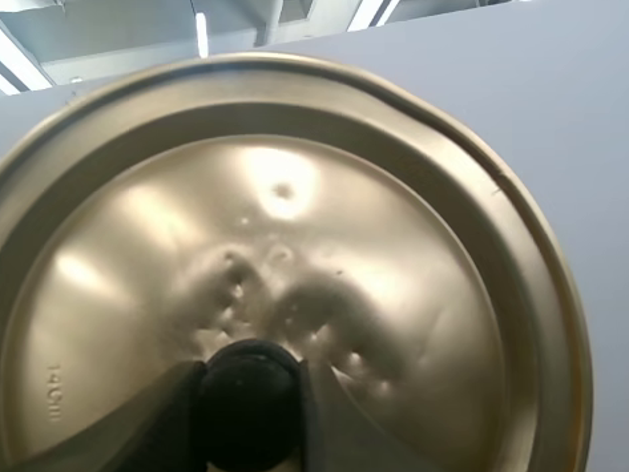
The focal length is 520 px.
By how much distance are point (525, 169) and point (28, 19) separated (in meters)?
2.925

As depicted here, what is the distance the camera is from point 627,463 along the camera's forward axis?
0.460 meters

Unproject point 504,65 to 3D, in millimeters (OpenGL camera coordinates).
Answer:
(154, 137, -423)

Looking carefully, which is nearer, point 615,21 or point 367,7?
point 615,21

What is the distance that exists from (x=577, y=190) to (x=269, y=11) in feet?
8.971

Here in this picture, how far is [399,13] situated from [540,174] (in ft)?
9.415

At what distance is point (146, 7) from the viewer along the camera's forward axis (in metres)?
2.737

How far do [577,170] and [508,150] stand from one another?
7.0 cm

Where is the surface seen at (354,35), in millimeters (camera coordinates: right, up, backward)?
(30, 152, -396)

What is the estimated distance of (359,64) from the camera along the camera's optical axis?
397 millimetres

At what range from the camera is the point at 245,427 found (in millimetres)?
113

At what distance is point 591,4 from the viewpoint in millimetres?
438

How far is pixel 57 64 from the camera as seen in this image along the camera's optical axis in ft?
8.758

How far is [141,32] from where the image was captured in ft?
8.970

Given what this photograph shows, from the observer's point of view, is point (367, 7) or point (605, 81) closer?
point (605, 81)

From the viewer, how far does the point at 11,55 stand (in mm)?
2364

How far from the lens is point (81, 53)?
2.683 m

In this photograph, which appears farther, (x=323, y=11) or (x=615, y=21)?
(x=323, y=11)

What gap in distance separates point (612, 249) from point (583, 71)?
156mm

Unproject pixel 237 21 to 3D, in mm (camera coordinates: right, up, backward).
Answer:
(-421, 1163, -2839)
